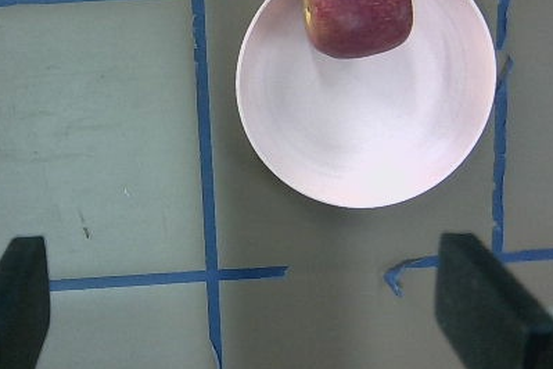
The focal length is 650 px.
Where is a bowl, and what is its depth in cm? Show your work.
Location: (359, 133)
Endpoints: (236, 92), (495, 68)
Span in the image = √((495 − 236)² + (92 − 68)²) = 260 px
Physical span ≈ 19.7 cm
Depth = focal length × physical span ÷ span in the image = 650 × 19.7 ÷ 260 = 49.2 cm
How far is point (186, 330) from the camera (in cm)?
55.1
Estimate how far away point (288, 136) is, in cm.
51.4
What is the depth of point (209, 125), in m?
0.523
